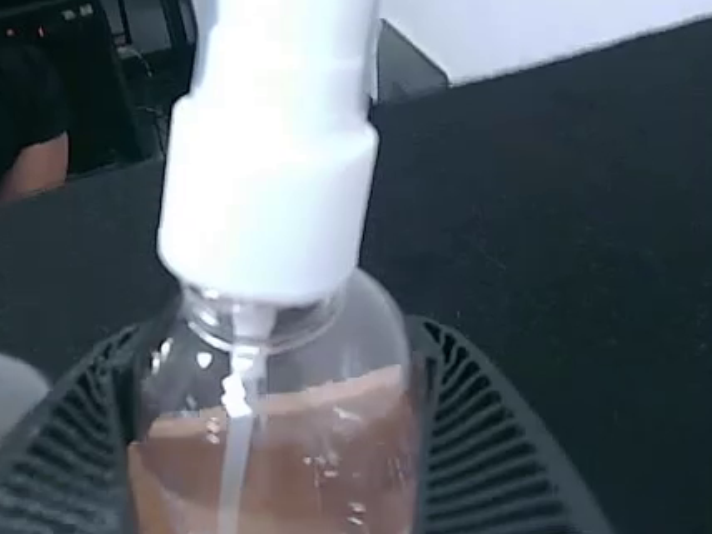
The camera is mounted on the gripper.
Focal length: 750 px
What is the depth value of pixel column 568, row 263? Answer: 23.0 cm
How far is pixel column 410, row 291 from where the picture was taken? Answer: 23.0 cm
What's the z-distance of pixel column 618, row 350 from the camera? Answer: 20.6 cm
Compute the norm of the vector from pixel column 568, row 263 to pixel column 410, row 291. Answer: 4.8 cm
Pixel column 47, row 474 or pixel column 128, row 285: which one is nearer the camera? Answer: pixel column 47, row 474
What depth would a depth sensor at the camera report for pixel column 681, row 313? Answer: 21.2 cm
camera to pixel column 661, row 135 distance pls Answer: 27.3 cm
